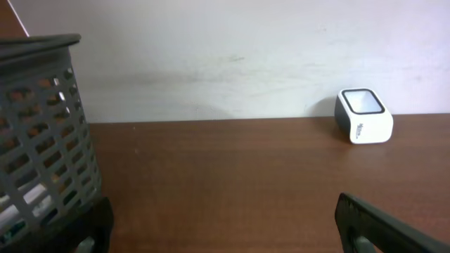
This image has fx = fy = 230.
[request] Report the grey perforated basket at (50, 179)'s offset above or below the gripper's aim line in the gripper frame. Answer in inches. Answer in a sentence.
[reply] It's 4.5 inches down.
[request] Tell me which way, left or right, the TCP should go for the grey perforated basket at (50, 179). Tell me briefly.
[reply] Left.
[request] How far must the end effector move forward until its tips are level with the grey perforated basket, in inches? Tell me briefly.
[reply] Around 6.2 inches forward.
